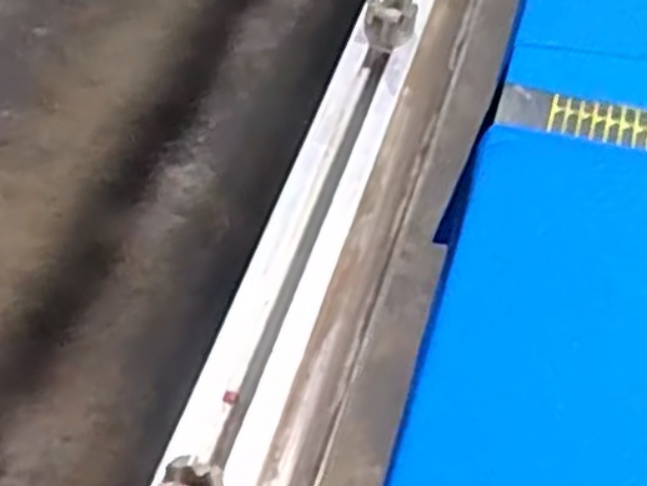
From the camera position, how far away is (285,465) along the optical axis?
0.552 meters

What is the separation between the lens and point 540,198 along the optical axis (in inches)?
26.04

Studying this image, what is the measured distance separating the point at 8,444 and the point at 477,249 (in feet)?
3.079

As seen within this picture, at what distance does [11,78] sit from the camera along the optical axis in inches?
68.88

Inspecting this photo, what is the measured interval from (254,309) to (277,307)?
0.015 m

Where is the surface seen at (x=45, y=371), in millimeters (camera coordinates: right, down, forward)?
(-422, 194, 1411)

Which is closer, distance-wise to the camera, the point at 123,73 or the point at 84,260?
the point at 84,260

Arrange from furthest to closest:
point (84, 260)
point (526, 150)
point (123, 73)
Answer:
1. point (123, 73)
2. point (84, 260)
3. point (526, 150)

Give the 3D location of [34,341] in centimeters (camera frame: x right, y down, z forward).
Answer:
(-44.9, 15.2, 143.7)

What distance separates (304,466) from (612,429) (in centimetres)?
18.7

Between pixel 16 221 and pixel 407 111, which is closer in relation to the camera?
pixel 407 111

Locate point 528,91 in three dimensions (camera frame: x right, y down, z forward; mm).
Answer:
(154, -115, 724)

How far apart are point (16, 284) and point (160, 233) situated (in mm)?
245

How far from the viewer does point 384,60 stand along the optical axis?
69.9cm

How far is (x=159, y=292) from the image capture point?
1467 millimetres

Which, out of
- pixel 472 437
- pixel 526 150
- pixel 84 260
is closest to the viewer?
pixel 472 437

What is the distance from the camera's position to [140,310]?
146.1 centimetres

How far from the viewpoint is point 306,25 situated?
1.789 m

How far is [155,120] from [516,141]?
1097 mm

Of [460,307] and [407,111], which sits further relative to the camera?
[407,111]

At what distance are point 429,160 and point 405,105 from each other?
0.044m

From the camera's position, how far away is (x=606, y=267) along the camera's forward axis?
64.0 cm

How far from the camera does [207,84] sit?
1705 mm
